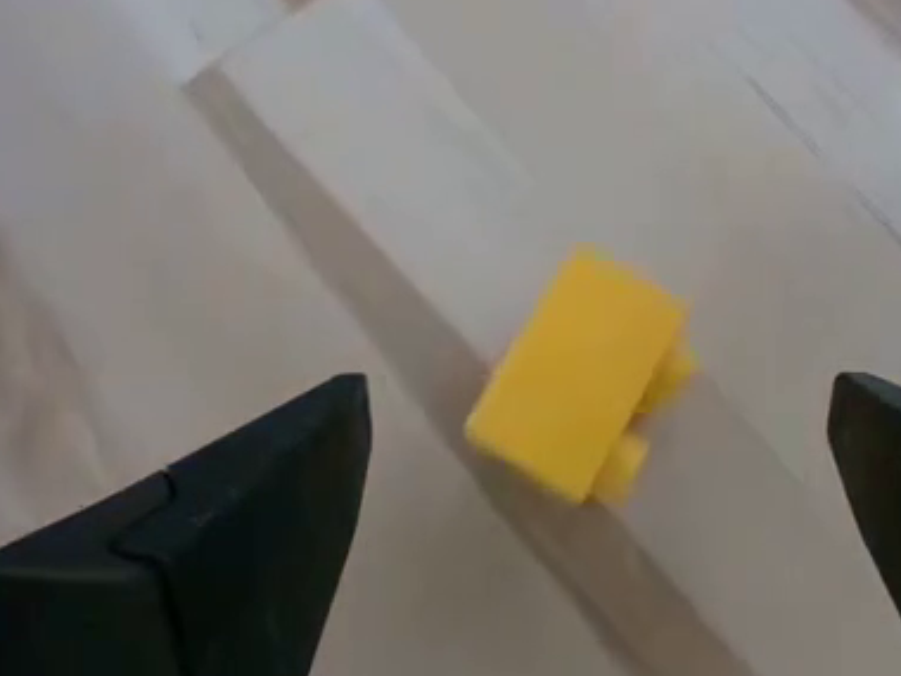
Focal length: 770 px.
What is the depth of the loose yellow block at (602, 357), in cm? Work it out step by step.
Physical span ≈ 3.3 cm
Edge pixels: (533, 481), (646, 280)
Span in pixels = √((646 - 533)² + (481 - 280)²) = 231 px
Distance = focal length × physical span / span in pixels = 770 × 3.3 / 231 = 11.0 cm
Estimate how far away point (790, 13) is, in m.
0.162
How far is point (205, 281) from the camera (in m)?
0.146
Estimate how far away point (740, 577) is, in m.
0.130
